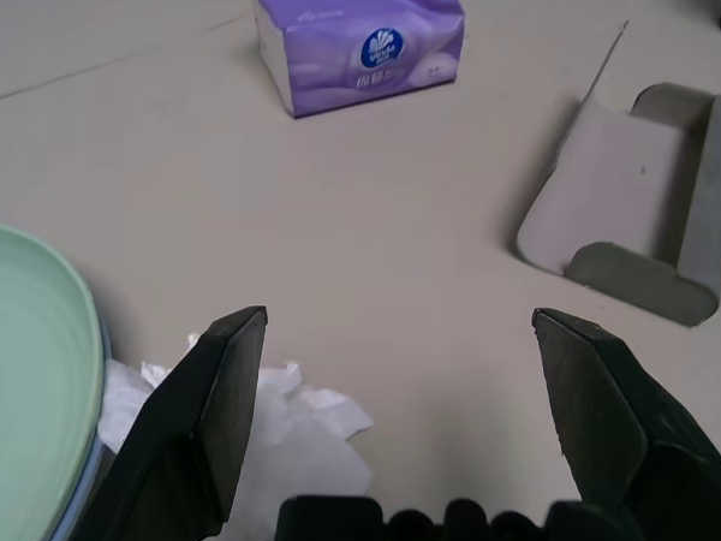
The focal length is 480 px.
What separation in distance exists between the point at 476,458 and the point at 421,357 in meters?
0.045

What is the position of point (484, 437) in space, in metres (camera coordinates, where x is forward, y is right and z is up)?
(0.175, 0.047, -0.062)

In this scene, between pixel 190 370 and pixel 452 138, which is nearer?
pixel 190 370

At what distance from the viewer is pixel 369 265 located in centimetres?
22.8

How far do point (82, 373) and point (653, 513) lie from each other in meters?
0.178

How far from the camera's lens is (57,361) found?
177 millimetres

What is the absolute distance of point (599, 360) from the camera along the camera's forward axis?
90 millimetres

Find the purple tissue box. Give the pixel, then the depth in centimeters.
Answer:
(361, 41), 27.4 centimeters

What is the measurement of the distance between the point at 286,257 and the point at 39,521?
0.452ft

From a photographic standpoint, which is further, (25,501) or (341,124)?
(341,124)

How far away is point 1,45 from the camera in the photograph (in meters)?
0.373

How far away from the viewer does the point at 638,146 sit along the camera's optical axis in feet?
0.913

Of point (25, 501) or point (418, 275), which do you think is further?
point (418, 275)

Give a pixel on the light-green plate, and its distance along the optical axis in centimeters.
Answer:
[24,378], 17.7 centimeters

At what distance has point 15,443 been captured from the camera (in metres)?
0.168

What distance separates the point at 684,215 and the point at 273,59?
25.6 cm

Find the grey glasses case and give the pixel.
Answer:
(637,201)

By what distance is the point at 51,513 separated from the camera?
0.133m

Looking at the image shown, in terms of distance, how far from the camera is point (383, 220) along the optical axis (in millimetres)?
246

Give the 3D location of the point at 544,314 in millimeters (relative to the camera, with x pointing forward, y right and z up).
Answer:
(114, 45, -11)

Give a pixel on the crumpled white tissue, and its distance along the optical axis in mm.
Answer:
(285,430), 178 mm
